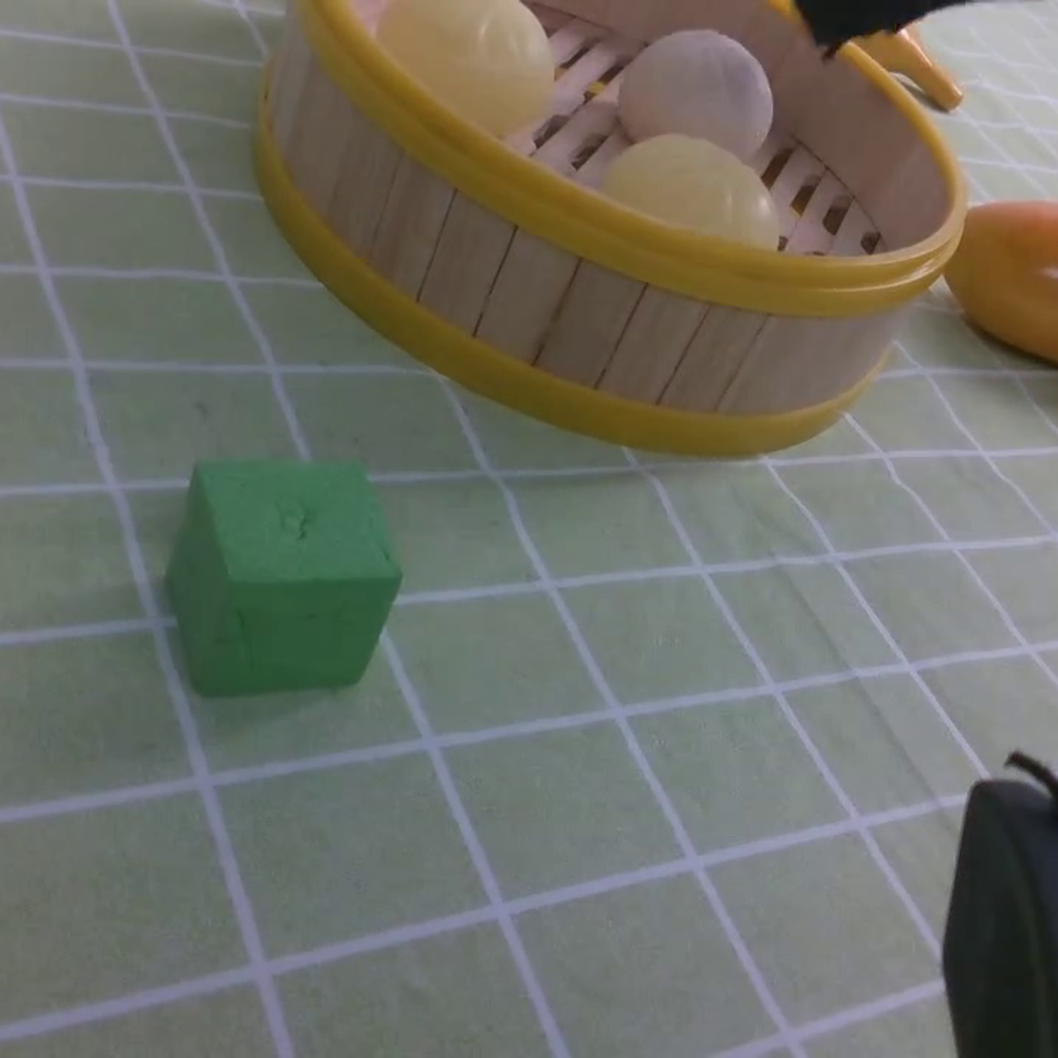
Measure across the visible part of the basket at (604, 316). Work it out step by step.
True size ~ 20.1 cm
Edges: (279, 227), (963, 227)
Size in pixels = 963 - 279 = 684 px
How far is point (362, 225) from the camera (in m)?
0.357
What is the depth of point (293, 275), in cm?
37.0
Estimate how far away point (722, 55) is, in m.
0.419
